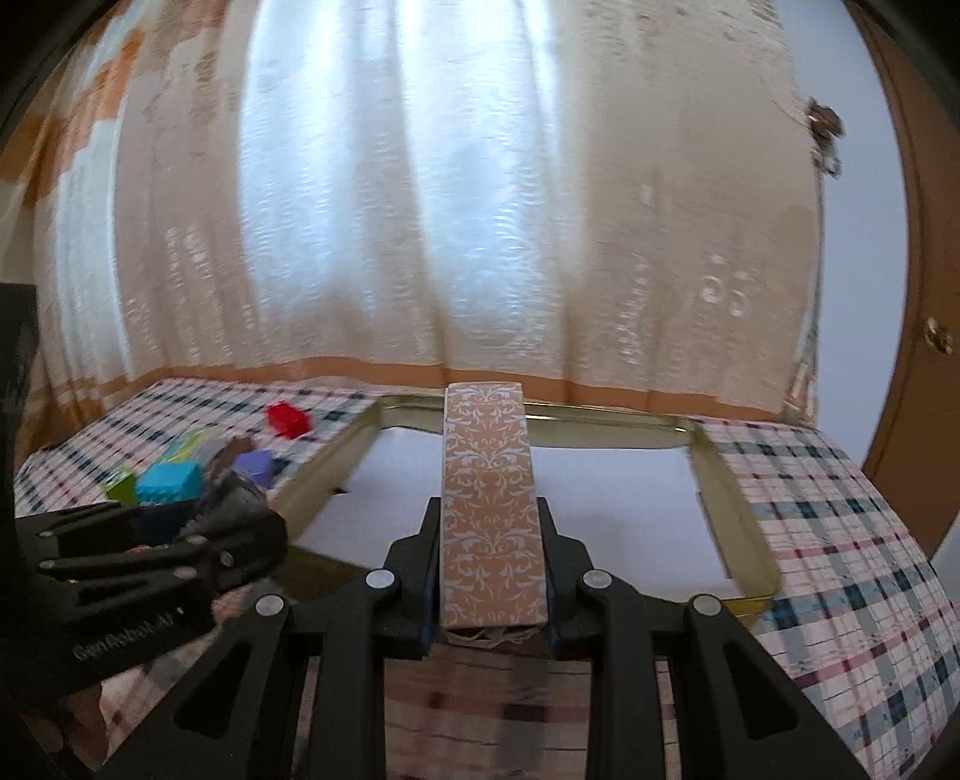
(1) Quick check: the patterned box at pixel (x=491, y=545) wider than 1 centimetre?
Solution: Yes
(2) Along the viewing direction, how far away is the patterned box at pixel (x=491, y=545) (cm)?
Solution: 8.4 centimetres
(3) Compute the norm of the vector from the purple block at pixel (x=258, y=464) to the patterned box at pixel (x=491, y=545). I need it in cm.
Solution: 28.2 centimetres
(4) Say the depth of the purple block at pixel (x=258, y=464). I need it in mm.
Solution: 281 millimetres
